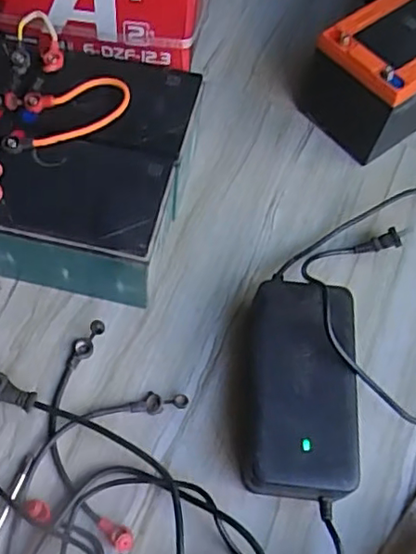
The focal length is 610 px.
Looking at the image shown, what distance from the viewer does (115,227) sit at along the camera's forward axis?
472 mm

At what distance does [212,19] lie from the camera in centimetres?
71.5

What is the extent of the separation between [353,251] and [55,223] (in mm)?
280

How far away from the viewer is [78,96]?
52.5 centimetres

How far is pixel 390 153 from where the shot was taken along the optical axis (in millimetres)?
657

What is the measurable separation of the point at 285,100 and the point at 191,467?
408mm

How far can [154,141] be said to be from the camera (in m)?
0.514

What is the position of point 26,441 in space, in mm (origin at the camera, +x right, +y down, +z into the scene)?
(-147, 133, 468)

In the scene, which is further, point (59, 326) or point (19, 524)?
point (59, 326)

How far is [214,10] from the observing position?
0.722 m

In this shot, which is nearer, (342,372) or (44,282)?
(342,372)

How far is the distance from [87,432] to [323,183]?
0.342 metres

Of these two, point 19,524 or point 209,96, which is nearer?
point 19,524

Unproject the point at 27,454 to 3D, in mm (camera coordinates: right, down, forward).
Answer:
(-145, 143, 465)

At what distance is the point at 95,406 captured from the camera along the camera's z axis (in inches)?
19.26

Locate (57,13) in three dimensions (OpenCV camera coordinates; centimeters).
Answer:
(-15.2, -26.0, 61.9)

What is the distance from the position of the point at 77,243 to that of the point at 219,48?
34.7 cm

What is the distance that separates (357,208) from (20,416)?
0.368 metres

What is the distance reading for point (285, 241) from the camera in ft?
1.928

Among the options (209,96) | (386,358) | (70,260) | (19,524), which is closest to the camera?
(19,524)

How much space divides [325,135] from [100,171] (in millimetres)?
267

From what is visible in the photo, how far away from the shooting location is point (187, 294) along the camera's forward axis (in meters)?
0.558

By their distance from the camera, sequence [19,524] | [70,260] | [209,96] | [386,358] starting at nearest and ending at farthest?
[19,524]
[70,260]
[386,358]
[209,96]
